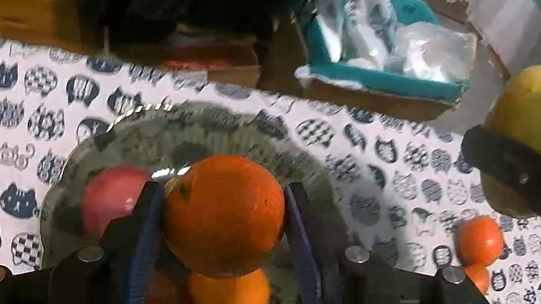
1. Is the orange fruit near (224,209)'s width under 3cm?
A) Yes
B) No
B
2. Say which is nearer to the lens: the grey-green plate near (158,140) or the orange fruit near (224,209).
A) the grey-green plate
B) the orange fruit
B
